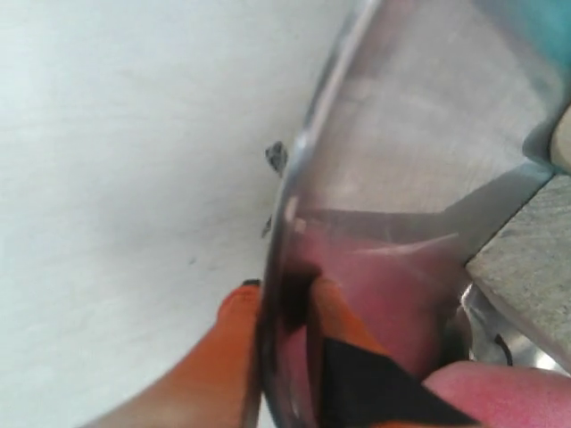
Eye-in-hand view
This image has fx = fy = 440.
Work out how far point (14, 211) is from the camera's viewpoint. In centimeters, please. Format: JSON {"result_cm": 13.6}
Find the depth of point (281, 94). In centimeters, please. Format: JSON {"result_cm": 16.7}
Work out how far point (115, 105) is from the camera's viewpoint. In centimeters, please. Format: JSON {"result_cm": 14.1}
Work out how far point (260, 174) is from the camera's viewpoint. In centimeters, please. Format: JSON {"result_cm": 17.3}
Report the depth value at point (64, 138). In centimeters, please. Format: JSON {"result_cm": 13.7}
